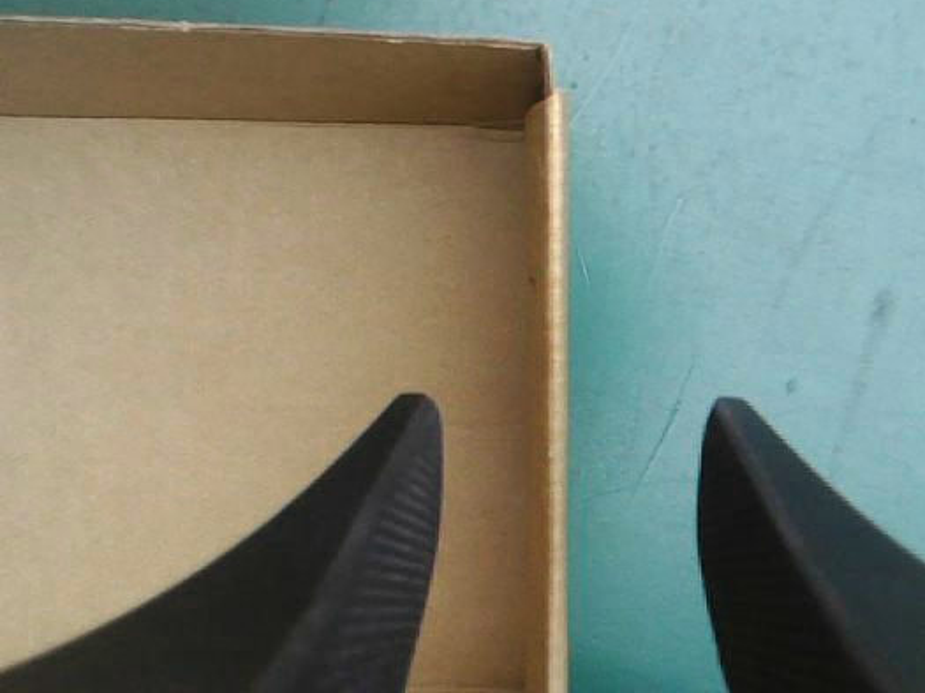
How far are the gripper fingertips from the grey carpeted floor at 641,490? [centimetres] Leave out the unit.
not in frame
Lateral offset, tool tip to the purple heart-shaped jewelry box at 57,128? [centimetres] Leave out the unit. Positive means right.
no purple heart-shaped jewelry box in this image
